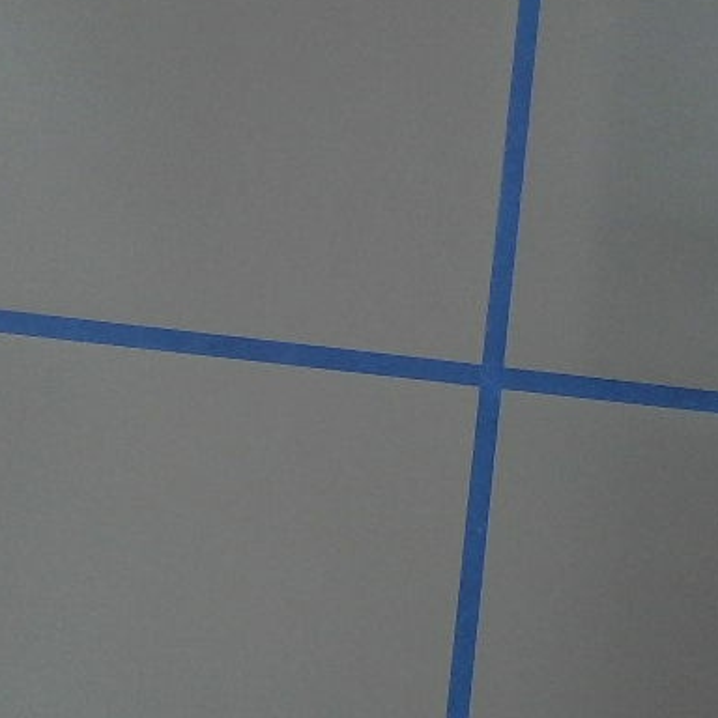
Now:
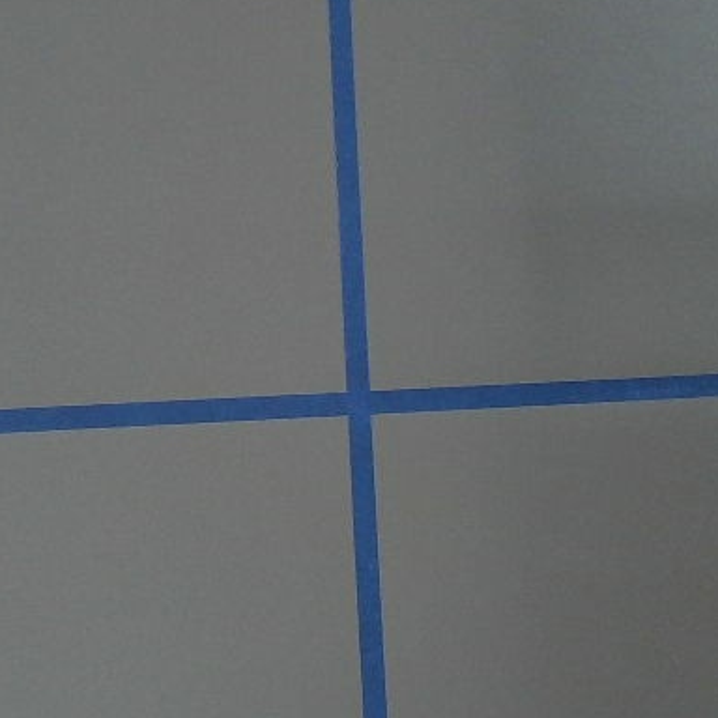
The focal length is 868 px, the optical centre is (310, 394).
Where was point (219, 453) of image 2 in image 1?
[354, 402]
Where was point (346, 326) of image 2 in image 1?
[491, 302]
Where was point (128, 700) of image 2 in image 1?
[234, 618]
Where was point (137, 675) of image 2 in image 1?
[246, 597]
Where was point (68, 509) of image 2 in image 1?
[205, 432]
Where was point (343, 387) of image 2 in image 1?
[478, 359]
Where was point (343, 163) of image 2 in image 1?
[511, 148]
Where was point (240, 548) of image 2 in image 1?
[359, 494]
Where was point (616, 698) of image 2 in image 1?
[687, 691]
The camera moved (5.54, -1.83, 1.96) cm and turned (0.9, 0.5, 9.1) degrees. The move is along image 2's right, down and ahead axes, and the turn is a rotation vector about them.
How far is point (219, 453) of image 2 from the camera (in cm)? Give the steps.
In image 1: (354, 402)
Lens distortion: small
Without the rotation = (354, 402) rotated by (-0.9, -0.5, -9.1) degrees = (348, 409)
Shift in x = 348 − 219 = 129 px
Pixels from centre = 348 − 310 = 38 px
Depth = (focal length × move right − pixels from centre × move ahead) ÷ shift = (868 × 5.54 − 38 × 1.96) ÷ 129 = (4808.72 − 74.48) ÷ 129 = 4734.24 ÷ 129 = 36.7 cm
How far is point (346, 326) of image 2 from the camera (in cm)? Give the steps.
In image 1: (491, 302)
Lens distortion: small
Without the rotation = (491, 302) rotated by (-0.9, -0.5, -9.1) degrees = (467, 289)
Shift in x = 467 − 346 = 121 px
Pixels from centre = 467 − 310 = 157 px
Depth = (focal length × move right − pixels from centre × move ahead) ÷ shift = (868 × 5.54 − 157 × 1.96) ÷ 121 = (4808.72 − 307.72) ÷ 121 = 4501 ÷ 121 = 37.2 cm
